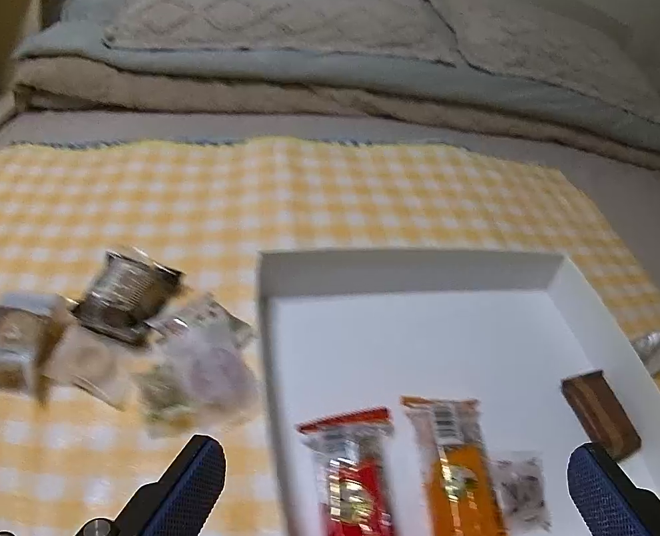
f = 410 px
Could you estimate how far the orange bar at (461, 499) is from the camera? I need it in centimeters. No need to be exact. 21 centimeters.
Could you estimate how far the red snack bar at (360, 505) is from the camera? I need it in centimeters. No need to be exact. 21 centimeters.
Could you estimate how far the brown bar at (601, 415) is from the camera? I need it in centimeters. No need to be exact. 28 centimeters.
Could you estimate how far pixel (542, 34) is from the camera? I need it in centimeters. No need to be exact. 84 centimeters.
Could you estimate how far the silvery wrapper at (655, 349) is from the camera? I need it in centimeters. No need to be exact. 34 centimeters.
